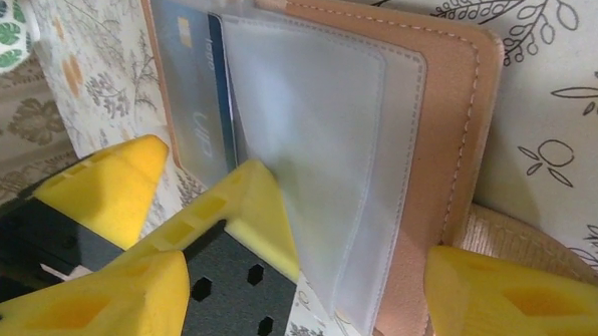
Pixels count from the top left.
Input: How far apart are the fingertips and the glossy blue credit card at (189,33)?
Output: 10.0 cm
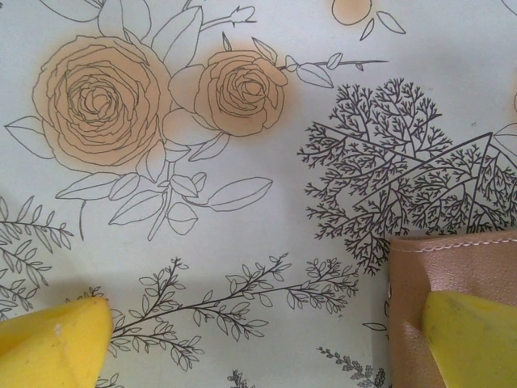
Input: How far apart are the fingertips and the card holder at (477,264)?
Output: 6.3 cm
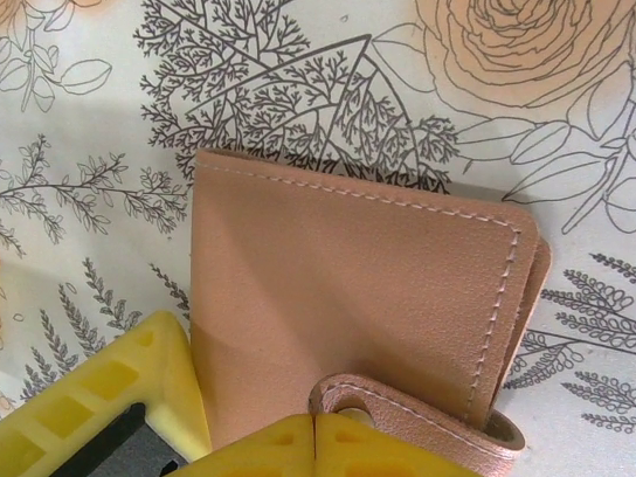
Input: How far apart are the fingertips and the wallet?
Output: 3.1 cm
